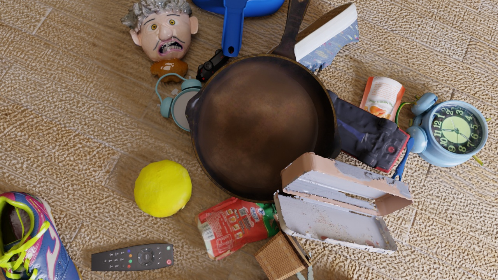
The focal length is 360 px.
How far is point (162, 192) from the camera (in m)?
0.556
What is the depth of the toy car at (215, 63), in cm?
63.9
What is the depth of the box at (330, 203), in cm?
53.1
